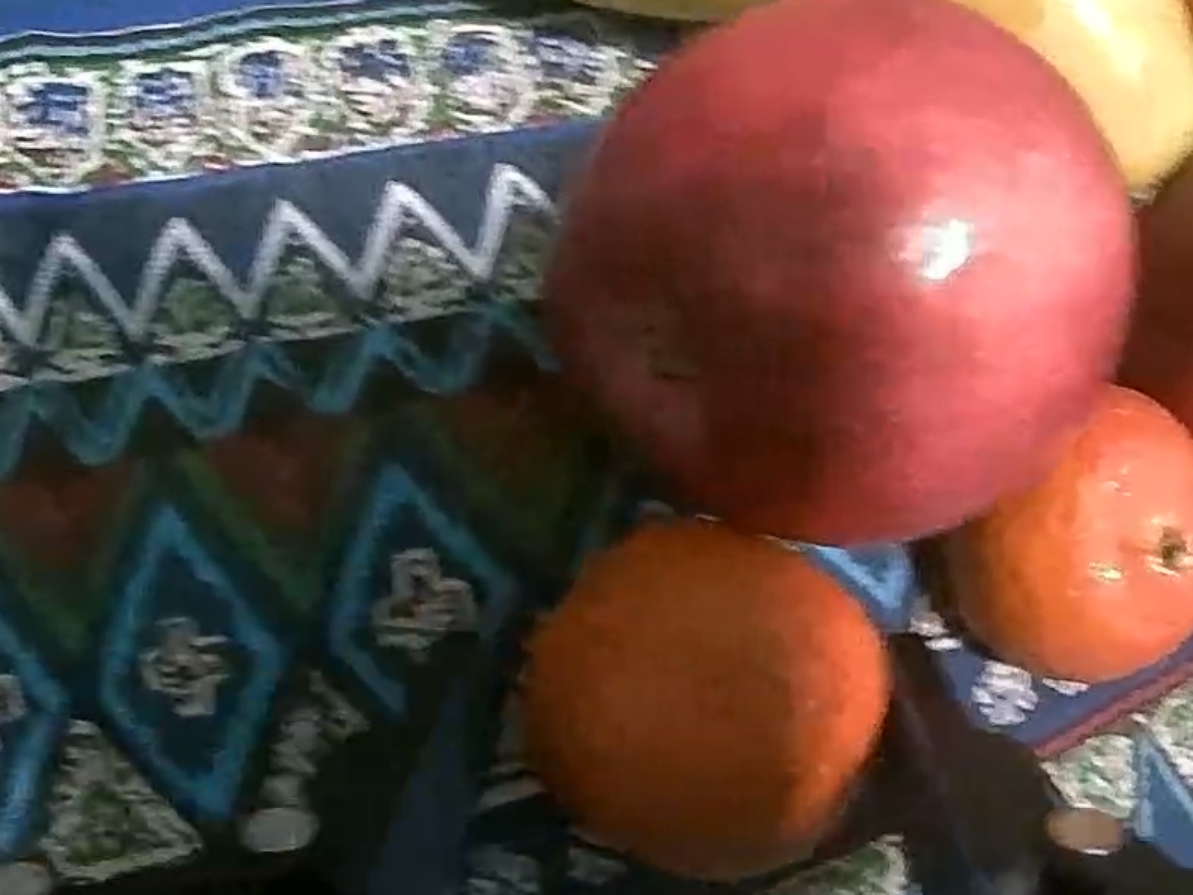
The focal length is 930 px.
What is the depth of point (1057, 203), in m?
0.09
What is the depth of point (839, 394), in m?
0.09
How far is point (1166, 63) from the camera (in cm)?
13.3
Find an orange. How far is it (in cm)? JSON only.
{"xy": [702, 687], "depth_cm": 9.6}
